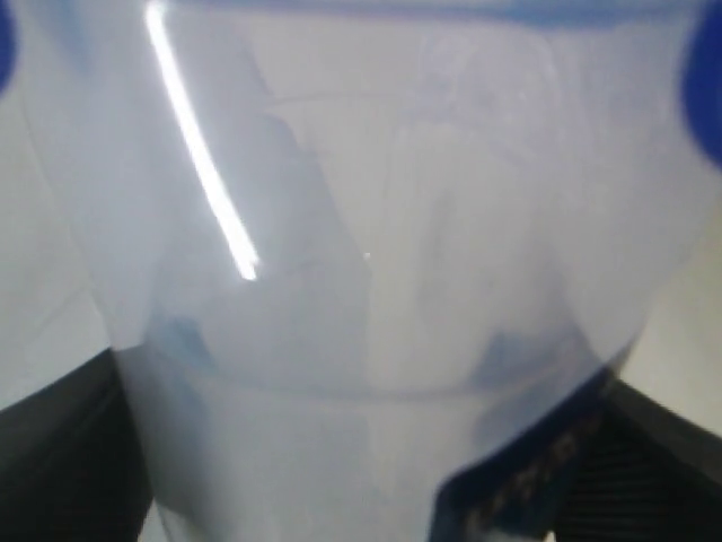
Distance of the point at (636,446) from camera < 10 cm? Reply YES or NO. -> YES
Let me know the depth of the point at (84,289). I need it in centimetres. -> It's about 38.1 cm away.
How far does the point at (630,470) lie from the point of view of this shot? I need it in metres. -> That's 0.081 m.
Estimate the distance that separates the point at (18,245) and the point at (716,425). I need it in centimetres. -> roughly 39.5 cm
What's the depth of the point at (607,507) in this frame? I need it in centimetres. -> Estimated at 8.6 cm.
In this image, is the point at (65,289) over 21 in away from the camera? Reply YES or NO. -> NO
